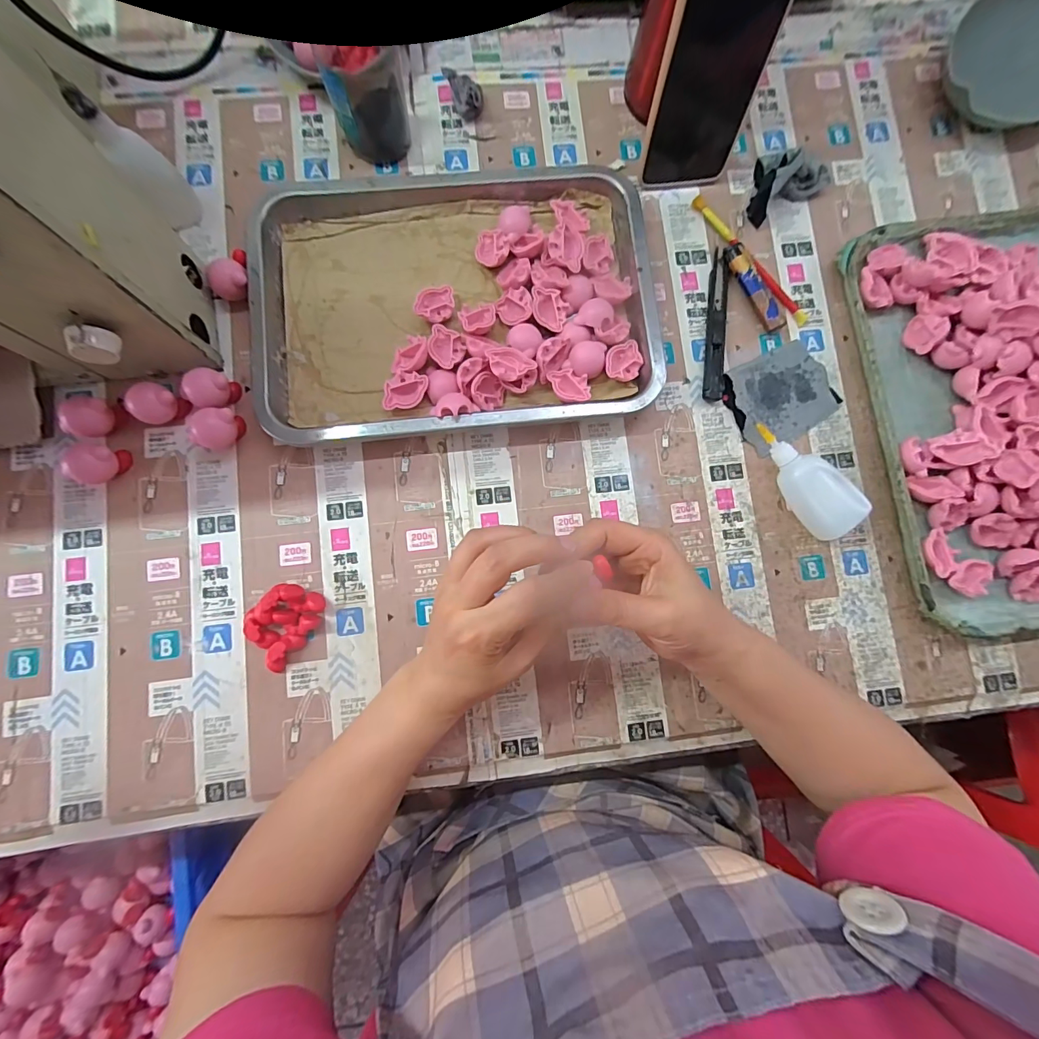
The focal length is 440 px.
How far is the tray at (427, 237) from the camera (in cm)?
35.1
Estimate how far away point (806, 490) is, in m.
0.336
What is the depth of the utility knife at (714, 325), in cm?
37.2
